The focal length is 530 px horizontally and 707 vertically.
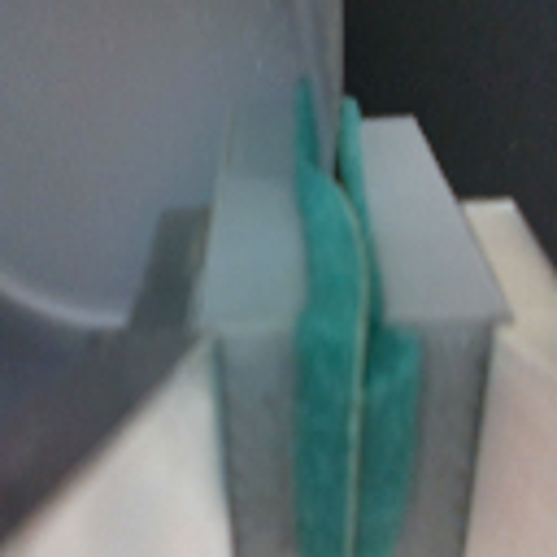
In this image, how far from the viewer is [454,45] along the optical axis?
0.167 meters

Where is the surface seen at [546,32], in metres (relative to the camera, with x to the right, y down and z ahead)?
(0.082, -0.057, 0.163)

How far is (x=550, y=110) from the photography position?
0.172m

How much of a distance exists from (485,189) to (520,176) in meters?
0.011

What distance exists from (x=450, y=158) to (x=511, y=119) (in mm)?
21

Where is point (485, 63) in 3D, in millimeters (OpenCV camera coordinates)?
(65, -52, 168)

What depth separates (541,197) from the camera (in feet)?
0.604

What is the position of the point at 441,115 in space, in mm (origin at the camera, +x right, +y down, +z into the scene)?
(54, -41, 176)

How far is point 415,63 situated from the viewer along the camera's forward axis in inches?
6.68

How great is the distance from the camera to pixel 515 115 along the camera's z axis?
17.4 cm

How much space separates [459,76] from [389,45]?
0.024 meters

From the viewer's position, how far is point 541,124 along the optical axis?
17.4cm

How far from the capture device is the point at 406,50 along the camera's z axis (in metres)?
0.168

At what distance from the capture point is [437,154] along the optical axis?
0.595 feet

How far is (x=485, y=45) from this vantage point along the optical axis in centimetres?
16.6
